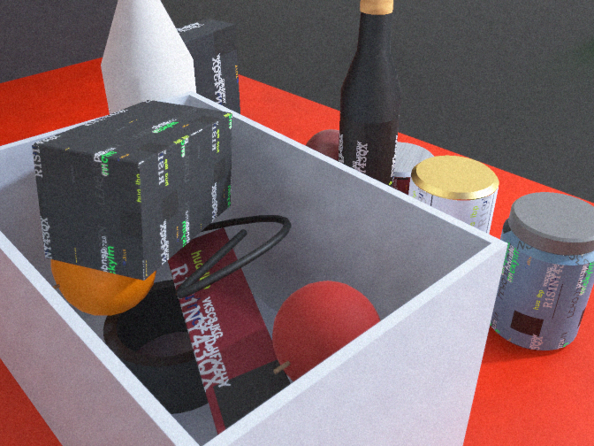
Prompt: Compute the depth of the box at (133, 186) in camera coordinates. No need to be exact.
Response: 336mm

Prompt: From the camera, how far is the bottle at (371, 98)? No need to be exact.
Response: 578mm

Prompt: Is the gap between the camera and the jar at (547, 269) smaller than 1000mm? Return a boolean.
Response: true

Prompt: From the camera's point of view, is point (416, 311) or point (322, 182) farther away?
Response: point (322, 182)

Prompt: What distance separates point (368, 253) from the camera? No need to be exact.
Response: 408mm

